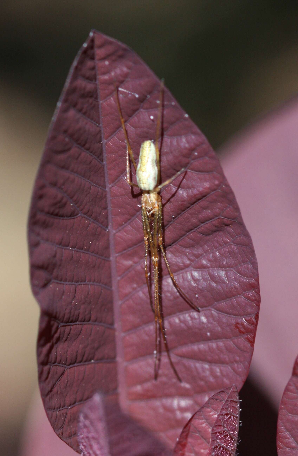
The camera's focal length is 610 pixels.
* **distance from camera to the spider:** 89 millimeters
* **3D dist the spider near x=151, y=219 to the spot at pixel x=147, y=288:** 11 millimeters
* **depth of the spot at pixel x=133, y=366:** 86 millimeters
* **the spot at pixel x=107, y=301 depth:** 82 millimeters
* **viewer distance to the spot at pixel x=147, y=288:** 84 millimeters
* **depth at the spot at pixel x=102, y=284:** 81 millimeters
